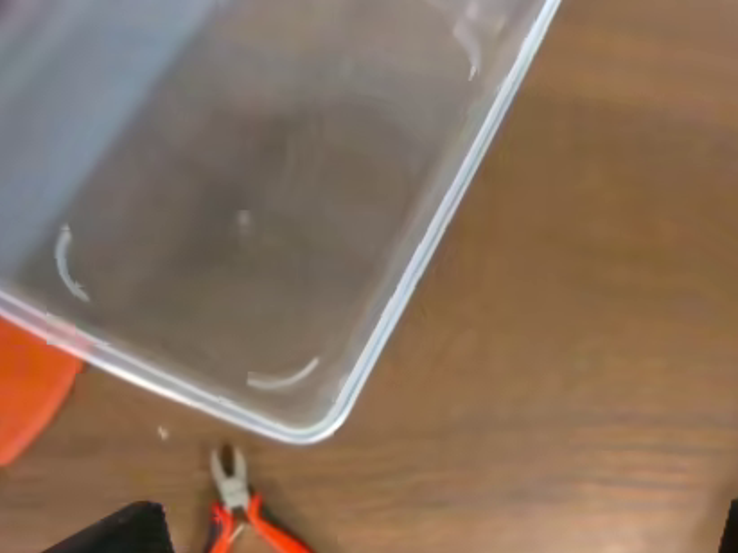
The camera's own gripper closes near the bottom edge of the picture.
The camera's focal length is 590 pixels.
Fingertips to the pliers, what's the distance? Use a full sentence.
Measured at the fingertips, my distance to the pliers is 0.234 metres.
